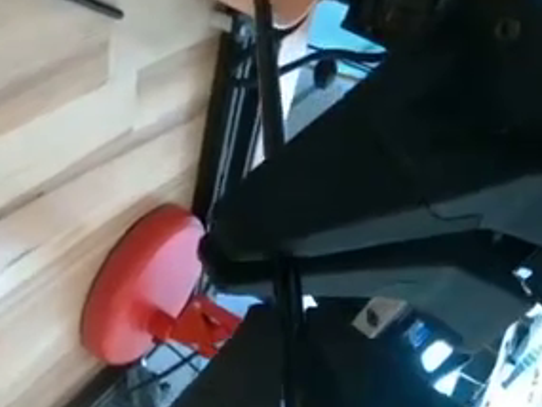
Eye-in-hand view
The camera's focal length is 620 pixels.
Along the viewing direction, how far away is point (x=23, y=115)?
[1] 50 inches
[2] 25 inches
[3] 13 inches
-> 3
How far away does point (x=231, y=234) sit from the point where this was shot?
[1] 7 inches
[2] 4 inches
-> 2
From where the camera stands, is point (x=461, y=251) or point (x=366, y=204) closer?
[1] point (x=366, y=204)
[2] point (x=461, y=251)
-> 1
I'd like to know the distance between point (x=58, y=56) and point (x=231, y=234).
[1] 3 inches
[2] 6 inches
[3] 2 inches
[4] 10 inches
-> 4
Camera distance of point (x=113, y=282)?
[1] 13 inches
[2] 18 inches
-> 2
how far away is point (x=461, y=251) from point (x=23, y=115)
[1] 17 inches
[2] 10 inches
[3] 50 inches
[4] 30 inches
-> 2
When you look at this picture and think about how far things are from the camera, which would you say is nearer, point (x=415, y=251) or point (x=58, y=56)?
[1] point (x=415, y=251)
[2] point (x=58, y=56)
-> 1
How far are point (x=366, y=204) and point (x=415, y=251) from each other?
[1] 1 inch
[2] 2 inches
-> 1
